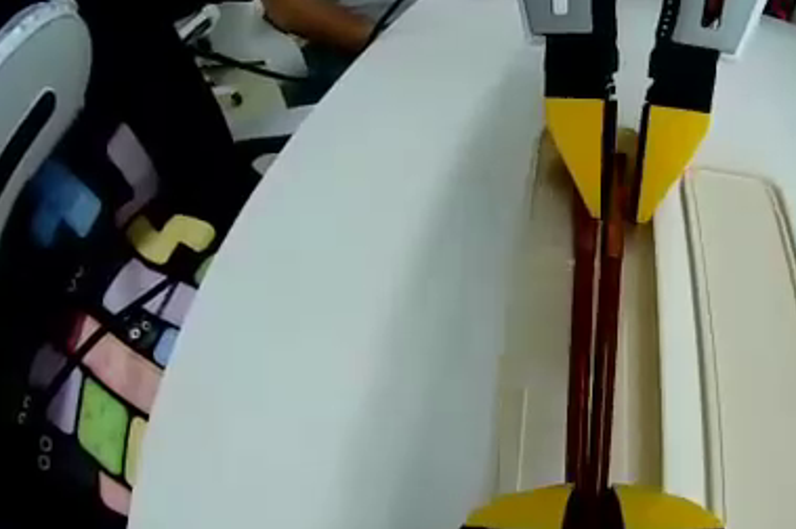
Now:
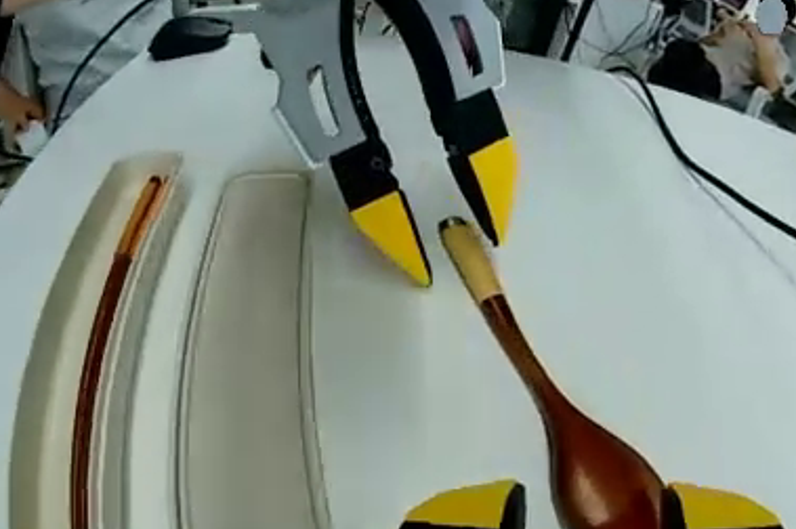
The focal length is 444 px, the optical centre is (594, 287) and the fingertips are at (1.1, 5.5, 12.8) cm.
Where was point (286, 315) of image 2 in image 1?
[791, 318]
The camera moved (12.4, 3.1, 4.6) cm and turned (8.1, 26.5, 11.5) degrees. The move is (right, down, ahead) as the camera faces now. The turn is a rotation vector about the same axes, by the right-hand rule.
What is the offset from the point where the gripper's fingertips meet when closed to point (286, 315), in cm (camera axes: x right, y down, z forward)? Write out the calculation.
Match in image 1: (791, 318)
Lens distortion: too large to triangulate
Estimated depth ≈ 14.3 cm
Right of the camera ≈ -12.0 cm
Down from the camera ≈ 1.1 cm
Offset = (right, down, depth) - fingertips = (-12.0, 1.1, 14.3) - (1.1, 5.5, 12.8) = (-13.1, -4.4, 1.5) cm
Would closing now pinch that exact spot? no
